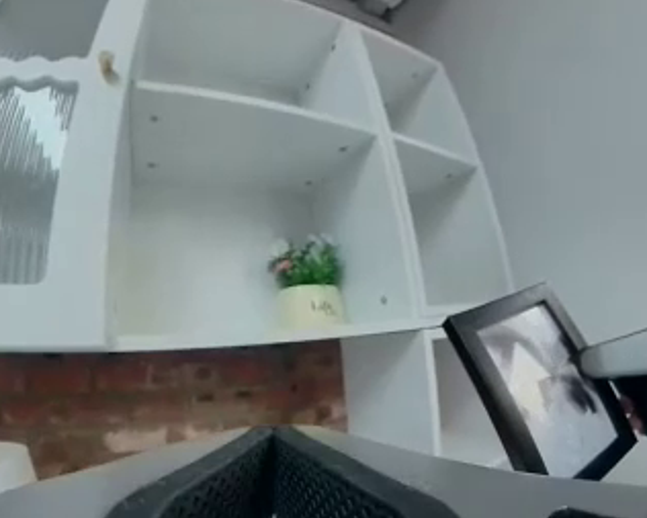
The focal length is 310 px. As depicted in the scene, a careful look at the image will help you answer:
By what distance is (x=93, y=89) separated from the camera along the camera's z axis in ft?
0.896

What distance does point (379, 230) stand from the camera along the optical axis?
518 millimetres

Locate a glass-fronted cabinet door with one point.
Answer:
(1,175)

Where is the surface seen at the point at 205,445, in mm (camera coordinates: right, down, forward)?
(-36, 60, 84)

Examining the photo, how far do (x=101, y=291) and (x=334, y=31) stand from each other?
70.6 centimetres

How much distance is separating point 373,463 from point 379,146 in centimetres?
51.3

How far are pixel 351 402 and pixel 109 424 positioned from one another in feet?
1.523

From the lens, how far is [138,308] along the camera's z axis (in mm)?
461

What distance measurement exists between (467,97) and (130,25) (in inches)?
43.95

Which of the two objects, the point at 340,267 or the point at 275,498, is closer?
the point at 275,498

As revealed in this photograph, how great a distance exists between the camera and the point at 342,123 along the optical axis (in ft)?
1.586

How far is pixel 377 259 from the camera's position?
20.46 inches

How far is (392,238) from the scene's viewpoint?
0.495 m

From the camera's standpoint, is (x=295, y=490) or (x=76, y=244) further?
(x=76, y=244)

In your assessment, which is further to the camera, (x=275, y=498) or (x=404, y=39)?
(x=404, y=39)

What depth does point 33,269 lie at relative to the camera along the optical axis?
0.682ft

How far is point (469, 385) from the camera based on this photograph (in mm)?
661

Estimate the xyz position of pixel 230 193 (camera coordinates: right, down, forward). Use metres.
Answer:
(-0.188, -0.137, 0.608)
